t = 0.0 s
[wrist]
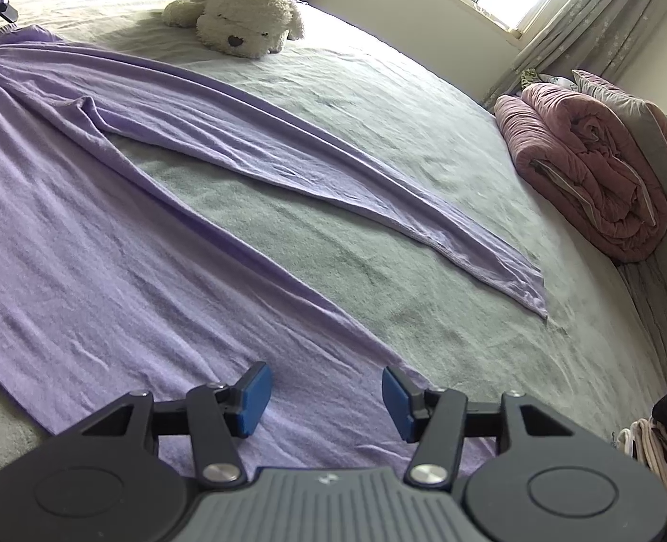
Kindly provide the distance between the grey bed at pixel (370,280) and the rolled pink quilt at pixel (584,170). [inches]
31.2 inches
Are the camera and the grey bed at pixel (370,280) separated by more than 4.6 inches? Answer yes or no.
Yes
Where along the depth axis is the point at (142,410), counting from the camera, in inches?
2.9 inches
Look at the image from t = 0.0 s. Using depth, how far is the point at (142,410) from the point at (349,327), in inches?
5.2 inches
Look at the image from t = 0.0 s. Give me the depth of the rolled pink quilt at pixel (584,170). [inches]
27.2 inches
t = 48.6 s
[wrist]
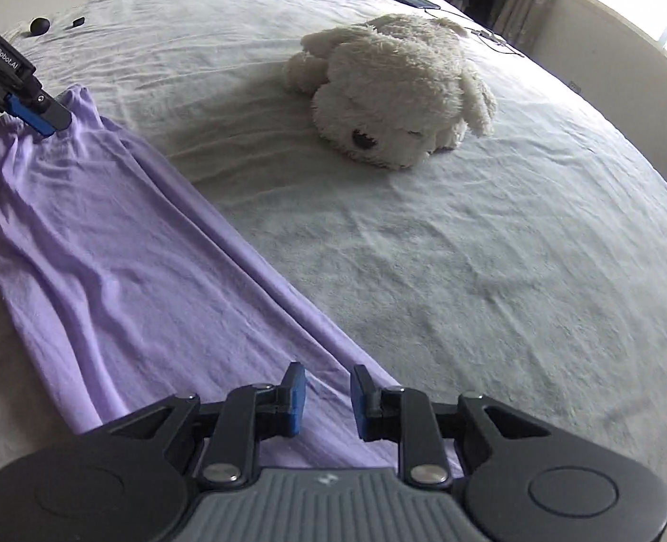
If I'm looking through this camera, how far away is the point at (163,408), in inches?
3.1 inches
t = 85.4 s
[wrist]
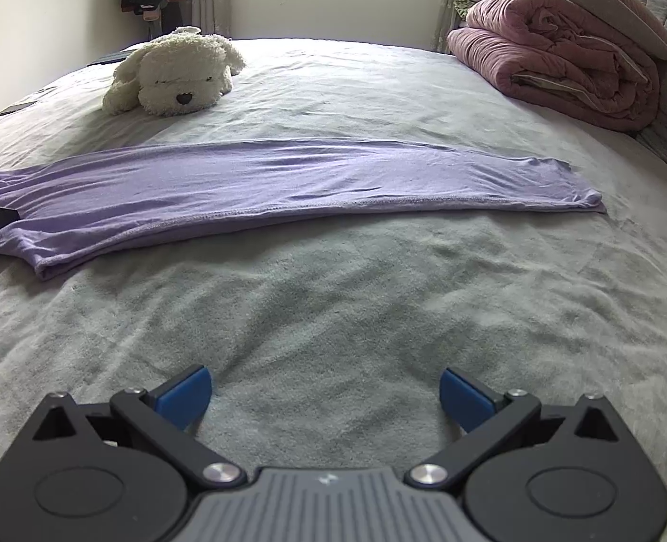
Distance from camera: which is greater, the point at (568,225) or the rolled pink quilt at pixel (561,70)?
The rolled pink quilt at pixel (561,70)
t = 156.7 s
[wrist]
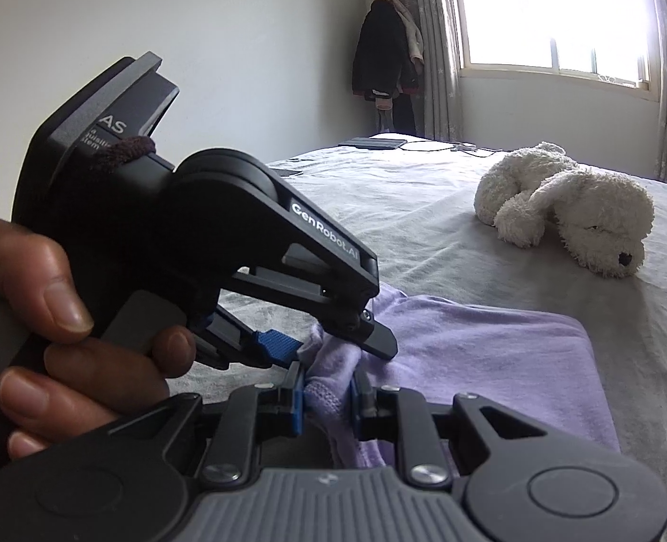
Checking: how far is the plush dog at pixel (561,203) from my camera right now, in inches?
13.4 inches
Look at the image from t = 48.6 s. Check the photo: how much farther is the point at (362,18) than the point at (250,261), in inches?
18.3 inches
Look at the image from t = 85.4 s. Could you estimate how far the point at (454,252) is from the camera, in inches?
8.3 inches
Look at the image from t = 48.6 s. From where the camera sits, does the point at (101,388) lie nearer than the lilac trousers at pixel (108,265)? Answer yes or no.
Yes
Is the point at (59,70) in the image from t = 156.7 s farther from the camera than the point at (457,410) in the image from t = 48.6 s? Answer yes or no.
Yes
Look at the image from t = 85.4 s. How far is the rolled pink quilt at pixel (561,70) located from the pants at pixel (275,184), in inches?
31.6 inches
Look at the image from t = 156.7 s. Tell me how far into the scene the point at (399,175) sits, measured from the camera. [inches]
31.5 inches
